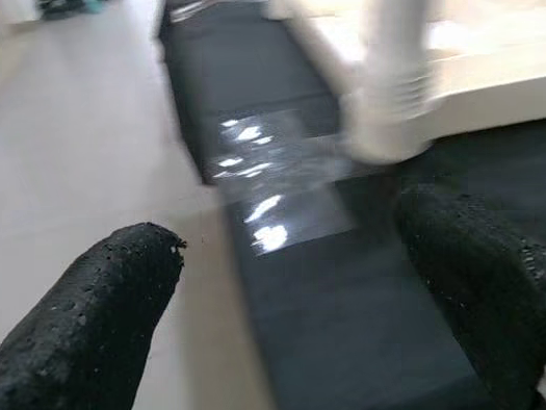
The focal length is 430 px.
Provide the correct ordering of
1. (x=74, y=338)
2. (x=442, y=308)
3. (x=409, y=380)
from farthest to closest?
(x=409, y=380) → (x=442, y=308) → (x=74, y=338)

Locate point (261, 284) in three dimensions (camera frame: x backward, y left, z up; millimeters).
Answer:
(-220, 6, -41)

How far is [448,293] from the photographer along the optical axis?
0.083 meters

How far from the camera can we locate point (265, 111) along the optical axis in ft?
1.166

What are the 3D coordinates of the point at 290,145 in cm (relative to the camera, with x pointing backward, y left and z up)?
(-31.3, -1.3, 4.4)

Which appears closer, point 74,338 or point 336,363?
point 74,338

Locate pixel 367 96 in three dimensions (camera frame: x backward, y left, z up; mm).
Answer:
(-238, -54, 62)

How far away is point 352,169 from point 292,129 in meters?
0.068

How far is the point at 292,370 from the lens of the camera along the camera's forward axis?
18.3 centimetres

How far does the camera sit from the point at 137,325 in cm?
8.1

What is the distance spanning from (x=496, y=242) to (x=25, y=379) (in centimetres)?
7.2

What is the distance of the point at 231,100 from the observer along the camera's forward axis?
1.244ft

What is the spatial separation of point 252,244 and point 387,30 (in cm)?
13.4

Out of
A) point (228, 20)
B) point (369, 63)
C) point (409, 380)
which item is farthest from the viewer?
point (228, 20)

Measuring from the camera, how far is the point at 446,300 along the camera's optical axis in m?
0.085

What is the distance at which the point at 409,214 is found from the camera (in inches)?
3.83

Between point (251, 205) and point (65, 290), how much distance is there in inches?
7.91

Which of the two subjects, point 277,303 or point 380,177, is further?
point 380,177

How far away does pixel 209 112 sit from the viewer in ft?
1.207

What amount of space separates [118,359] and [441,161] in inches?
9.91

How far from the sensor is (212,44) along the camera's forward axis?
1.598ft

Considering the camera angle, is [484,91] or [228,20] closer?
[484,91]

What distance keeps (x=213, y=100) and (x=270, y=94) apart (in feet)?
0.173
